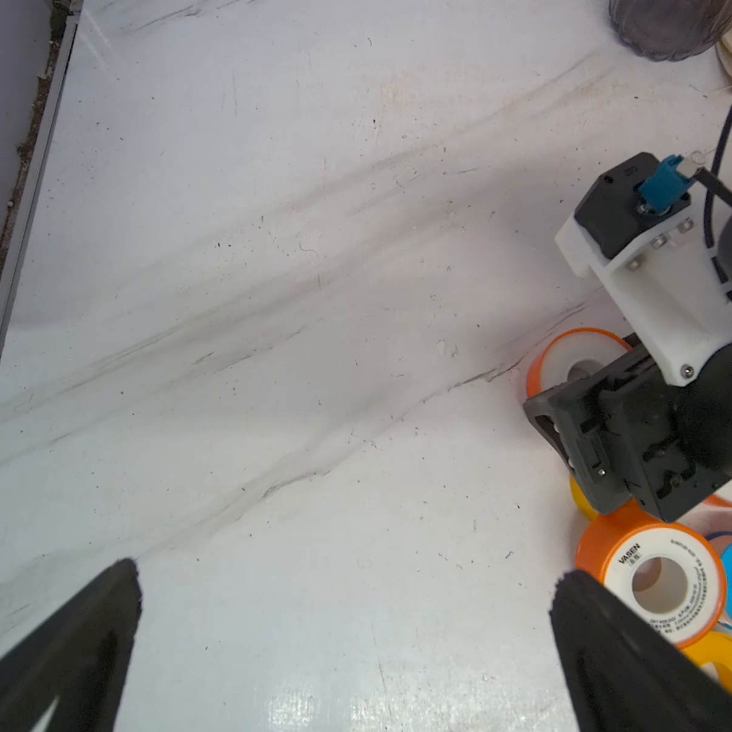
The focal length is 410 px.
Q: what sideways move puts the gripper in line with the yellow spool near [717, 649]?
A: 20.7 cm to the right or so.
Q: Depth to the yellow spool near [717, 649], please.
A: It's roughly 23.8 cm from the lens.
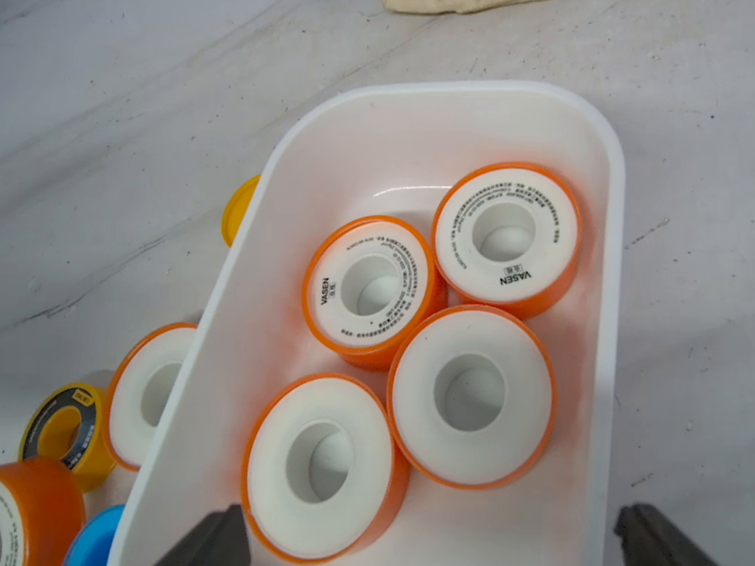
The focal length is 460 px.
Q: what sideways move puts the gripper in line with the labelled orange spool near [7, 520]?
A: 19.7 cm to the left or so.
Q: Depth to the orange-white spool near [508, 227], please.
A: It's roughly 23.3 cm from the lens.
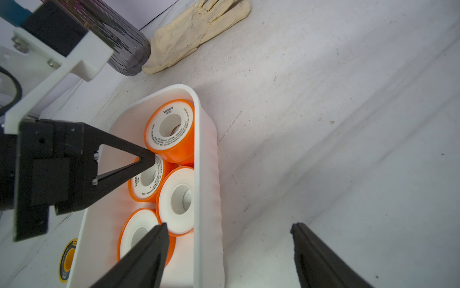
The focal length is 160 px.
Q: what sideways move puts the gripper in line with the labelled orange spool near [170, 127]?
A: 7.5 cm to the left or so.
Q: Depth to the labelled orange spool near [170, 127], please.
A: It's roughly 20.6 cm from the lens.
